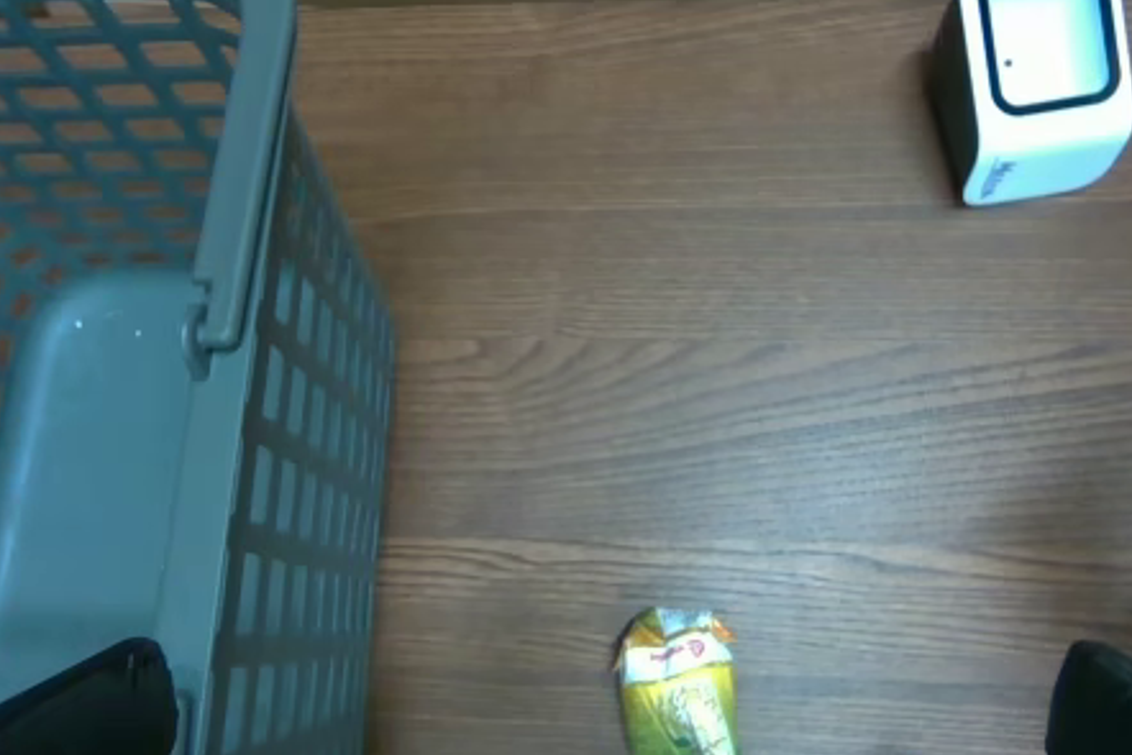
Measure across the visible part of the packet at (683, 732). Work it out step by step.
Actual size ≈ 5.6 cm
Opposite edges: (629, 740), (733, 726)
Size in pixels = √((733 - 629)² + (740 - 726)²) = 105 px
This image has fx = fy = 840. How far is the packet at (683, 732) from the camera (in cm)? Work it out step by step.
Distance = focal length · actual size / size in pixels = 840 · 5.6 / 105 = 44.8 cm
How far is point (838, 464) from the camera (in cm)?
48.3
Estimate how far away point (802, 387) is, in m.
0.498
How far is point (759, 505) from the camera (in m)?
0.480
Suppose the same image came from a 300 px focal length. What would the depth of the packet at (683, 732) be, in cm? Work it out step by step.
Distance = focal length · actual size / size in pixels = 300 · 5.6 / 105 = 16.0 cm
